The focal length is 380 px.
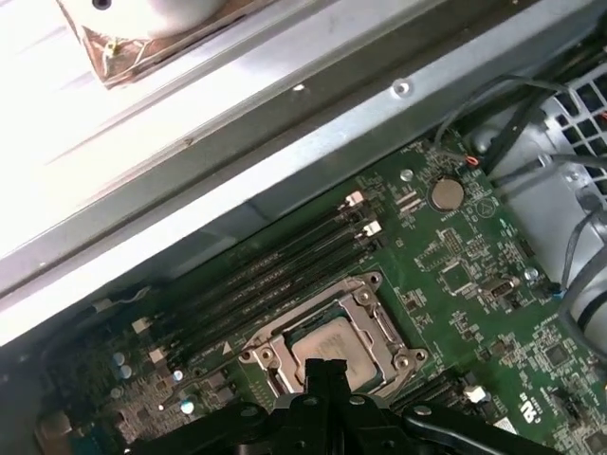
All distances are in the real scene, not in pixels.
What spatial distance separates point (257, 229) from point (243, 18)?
0.520ft

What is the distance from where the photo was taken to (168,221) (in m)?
0.091

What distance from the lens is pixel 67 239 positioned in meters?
0.089

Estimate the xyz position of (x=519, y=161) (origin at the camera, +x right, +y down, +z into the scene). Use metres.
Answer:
(0.151, -0.049, 0.259)

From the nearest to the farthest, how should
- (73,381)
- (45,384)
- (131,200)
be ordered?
(131,200) < (45,384) < (73,381)

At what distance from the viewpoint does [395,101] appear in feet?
0.303

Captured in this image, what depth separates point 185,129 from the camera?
0.269 metres

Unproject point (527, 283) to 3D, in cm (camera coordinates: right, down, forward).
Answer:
(14.4, 3.3, 23.7)

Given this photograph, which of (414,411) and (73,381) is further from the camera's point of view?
(73,381)

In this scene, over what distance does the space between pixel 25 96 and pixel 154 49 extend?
10.2 cm

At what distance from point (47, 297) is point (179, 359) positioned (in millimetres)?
153

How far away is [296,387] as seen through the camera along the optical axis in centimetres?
22.8

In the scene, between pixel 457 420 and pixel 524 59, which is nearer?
pixel 457 420

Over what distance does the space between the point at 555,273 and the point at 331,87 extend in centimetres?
23.6

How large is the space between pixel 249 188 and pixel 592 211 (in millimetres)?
263

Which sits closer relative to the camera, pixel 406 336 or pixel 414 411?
pixel 414 411

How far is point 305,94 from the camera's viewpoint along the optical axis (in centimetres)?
9.1

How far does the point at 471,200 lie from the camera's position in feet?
0.789

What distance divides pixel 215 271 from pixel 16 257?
151 millimetres

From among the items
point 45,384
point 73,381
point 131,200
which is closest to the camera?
point 131,200

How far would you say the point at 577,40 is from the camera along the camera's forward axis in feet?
0.762

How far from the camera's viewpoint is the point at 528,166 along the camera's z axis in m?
0.255

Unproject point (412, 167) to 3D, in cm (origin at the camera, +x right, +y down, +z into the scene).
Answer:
(7.1, -4.1, 24.2)
